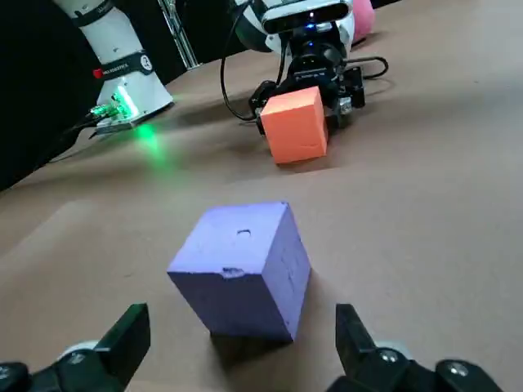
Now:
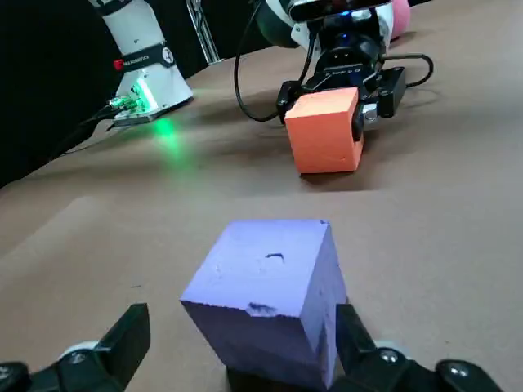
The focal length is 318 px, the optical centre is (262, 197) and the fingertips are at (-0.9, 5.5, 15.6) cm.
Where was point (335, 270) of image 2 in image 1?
[297, 243]
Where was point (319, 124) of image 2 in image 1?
[290, 119]
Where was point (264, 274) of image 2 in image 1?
[234, 246]
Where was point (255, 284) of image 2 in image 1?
[227, 253]
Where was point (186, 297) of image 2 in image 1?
[172, 269]
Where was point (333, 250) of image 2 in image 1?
[293, 225]
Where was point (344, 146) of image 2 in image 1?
[313, 136]
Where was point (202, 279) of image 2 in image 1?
[184, 254]
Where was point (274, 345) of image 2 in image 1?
[245, 303]
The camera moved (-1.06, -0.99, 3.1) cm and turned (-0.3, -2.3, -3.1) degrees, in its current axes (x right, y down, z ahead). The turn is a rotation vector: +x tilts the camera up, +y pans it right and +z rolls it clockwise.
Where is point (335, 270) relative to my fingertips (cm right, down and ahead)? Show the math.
Same point in image 1: (297, 243)
Lens distortion: small
Corrected for the turn = (297, 243) rotated by (0.3, 2.3, 3.1) degrees = (307, 244)
Shift in x = 307 - 335 = -28 px
Pixels from centre = 307 - 262 = 45 px
Depth = (focal length · move right - pixels from centre · move ahead) / shift = (318 · (-1.06) - 45 · 3.1) / (-28) = (-337.08 - 139.5) / (-28) = -476.58 / (-28) = 17.0 cm
Right of the camera = (x - centre x) · depth / focal length = (335 - 262) · 17.0 / 318 = 3.9 cm
Down from the camera = (y - centre y) · depth / focal length = (270 - 197) · 17.0 / 318 = 3.9 cm
Offset = (right, down, depth) - fingertips = (3.9, 3.9, 17.0) - (-0.9, 5.5, 15.6) = (4.8, -1.6, 1.4) cm
Between the fingers? no
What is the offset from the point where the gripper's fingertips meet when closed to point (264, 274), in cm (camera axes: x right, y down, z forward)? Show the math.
Same point in image 1: (234, 246)
Lens distortion: small
Corrected for the turn = (234, 246) rotated by (0.3, 2.3, 3.1) degrees = (244, 243)
Shift in y = 243 - 274 = -31 px
Pixels from centre = 243 - 197 = 46 px
Depth = (focal length · move down - pixels from centre · move ahead) / shift = (318 · (-0.99) - 46 · 3.1) / (-31) = (-314.82 - 142.6) / (-31) = -457.42 / (-31) = 14.8 cm
Right of the camera = (x - centre x) · depth / focal length = (264 - 262) · 14.8 / 318 = 0.1 cm
Down from the camera = (y - centre y) · depth / focal length = (274 - 197) · 14.8 / 318 = 3.6 cm
Offset = (right, down, depth) - fingertips = (0.1, 3.6, 14.8) - (-0.9, 5.5, 15.6) = (1.0, -1.9, -0.8) cm
Between the fingers? no
